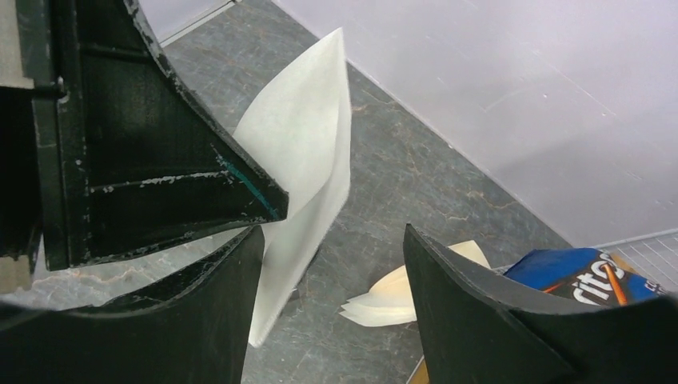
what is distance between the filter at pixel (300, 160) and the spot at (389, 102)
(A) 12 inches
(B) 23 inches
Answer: (B) 23 inches
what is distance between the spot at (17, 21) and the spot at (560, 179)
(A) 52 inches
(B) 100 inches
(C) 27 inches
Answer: (C) 27 inches
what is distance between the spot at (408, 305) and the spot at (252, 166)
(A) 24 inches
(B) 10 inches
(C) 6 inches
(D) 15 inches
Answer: (D) 15 inches
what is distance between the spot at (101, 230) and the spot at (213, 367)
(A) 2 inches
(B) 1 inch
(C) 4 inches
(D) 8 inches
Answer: (A) 2 inches
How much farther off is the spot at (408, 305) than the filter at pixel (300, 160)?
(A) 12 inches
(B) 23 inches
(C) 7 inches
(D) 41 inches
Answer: (A) 12 inches
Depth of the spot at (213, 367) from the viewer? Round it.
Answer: 4 inches
